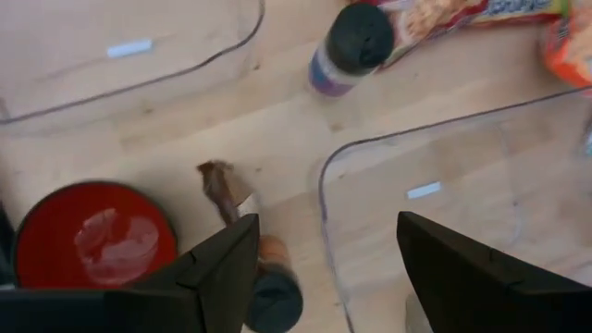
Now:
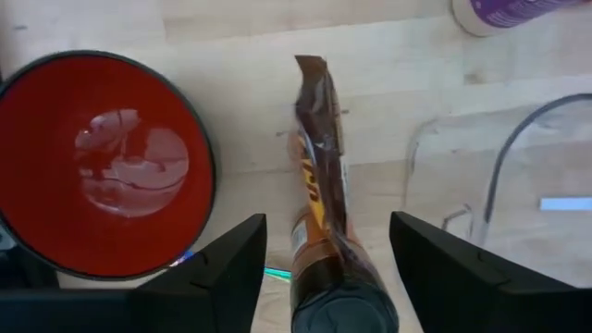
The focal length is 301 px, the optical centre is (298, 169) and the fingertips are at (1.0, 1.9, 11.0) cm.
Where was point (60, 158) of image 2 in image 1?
[66, 255]
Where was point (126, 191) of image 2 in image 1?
[117, 265]
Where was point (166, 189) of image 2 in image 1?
[146, 255]
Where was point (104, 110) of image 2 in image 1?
[91, 214]
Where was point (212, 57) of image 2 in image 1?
[160, 157]
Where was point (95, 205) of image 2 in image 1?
[98, 282]
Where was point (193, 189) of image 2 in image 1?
[163, 250]
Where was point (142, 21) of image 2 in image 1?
[106, 145]
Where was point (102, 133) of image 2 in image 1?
[91, 230]
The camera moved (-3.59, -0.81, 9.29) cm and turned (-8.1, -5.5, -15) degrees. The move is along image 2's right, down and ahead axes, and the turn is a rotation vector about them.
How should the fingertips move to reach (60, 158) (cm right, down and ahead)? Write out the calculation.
In image 1: (66, 255)
Lens distortion: small
Without the rotation = (66, 255) rotated by (8.1, 5.5, 15) degrees = (104, 153)
Shift in x = 104 − 60 = 44 px
Pixels from centre = 104 − 298 = -194 px
Depth = (focal length × move right − pixels from centre × move ahead) ÷ shift = (301 × (-3.59) − (-194) × 9.29) ÷ 44 = (-1080.59 − (-1802.26)) ÷ 44 = 721.67 ÷ 44 = 16.4 cm
Right of the camera ≈ -13.2 cm
Down from the camera ≈ -0.6 cm
From the fingertips = (right, down, depth) − fingertips = (-13.2, -0.6, 16.4) − (1.0, 1.9, 11.0) = (-14.2, -2.5, 5.4) cm
If I closed now, would that point be between the fingertips? no
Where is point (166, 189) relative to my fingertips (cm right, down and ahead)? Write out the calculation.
In image 1: (146, 255)
Lens distortion: small
Without the rotation = (146, 255) rotated by (8.1, 5.5, 15) degrees = (173, 173)
Shift in y = 173 − 189 = -16 px
Pixels from centre = 173 − 169 = 4 px
Depth = (focal length × move down − pixels from centre × move ahead) ÷ shift = (301 × (-0.81) − 4 × 9.29) ÷ (-16) = (-243.81 − 37.16) ÷ (-16) = -280.97 ÷ (-16) = 17.6 cm
Right of the camera = (x − centre x) × depth ÷ focal length = (166 − 298) × 17.6 ÷ 301 = -7.7 cm
Down from the camera = (y − centre y) × depth ÷ focal length = (189 − 169) × 17.6 ÷ 301 = 1.2 cm
From the fingertips = (right, down, depth) − fingertips = (-7.7, 1.2, 17.6) − (1.0, 1.9, 11.0) = (-8.7, -0.7, 6.6) cm
If I closed now, would that point be between the fingertips? no
